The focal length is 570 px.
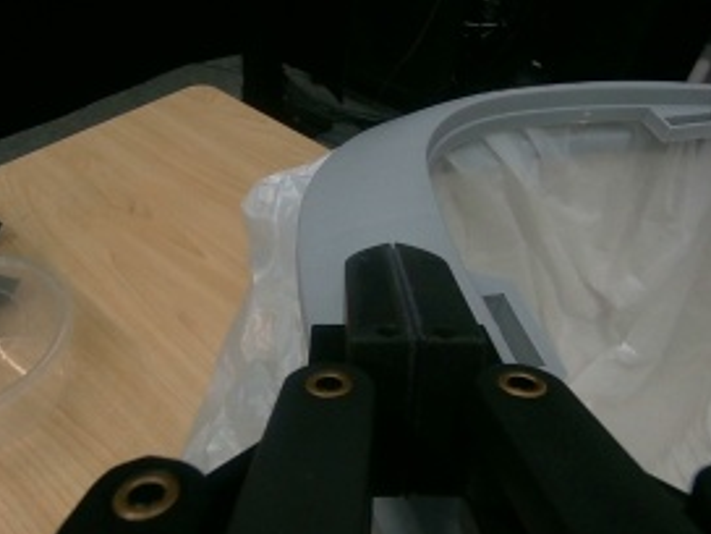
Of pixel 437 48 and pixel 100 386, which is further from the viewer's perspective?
pixel 437 48

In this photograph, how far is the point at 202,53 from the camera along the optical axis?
4.729ft

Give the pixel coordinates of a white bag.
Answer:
(589, 263)

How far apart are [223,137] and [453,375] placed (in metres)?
0.56

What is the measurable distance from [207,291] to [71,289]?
0.10 m

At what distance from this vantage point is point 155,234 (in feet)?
1.58

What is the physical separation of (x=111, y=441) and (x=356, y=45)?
4.449ft

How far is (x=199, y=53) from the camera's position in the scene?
4.713 feet

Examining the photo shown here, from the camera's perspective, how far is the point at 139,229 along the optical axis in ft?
1.60

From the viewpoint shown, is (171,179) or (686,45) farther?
(686,45)

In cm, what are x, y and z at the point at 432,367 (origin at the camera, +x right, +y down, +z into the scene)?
(1.0, 1.3, 7.7)

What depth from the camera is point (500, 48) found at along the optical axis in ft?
5.91

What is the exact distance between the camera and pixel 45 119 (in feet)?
3.97

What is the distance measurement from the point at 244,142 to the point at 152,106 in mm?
127

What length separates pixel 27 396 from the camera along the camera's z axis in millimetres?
325

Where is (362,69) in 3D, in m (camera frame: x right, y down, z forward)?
(0.016, -0.536, 1.545)

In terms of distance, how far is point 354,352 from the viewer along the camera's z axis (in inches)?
3.02

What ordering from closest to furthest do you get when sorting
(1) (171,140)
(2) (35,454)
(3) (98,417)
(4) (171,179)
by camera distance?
(2) (35,454)
(3) (98,417)
(4) (171,179)
(1) (171,140)
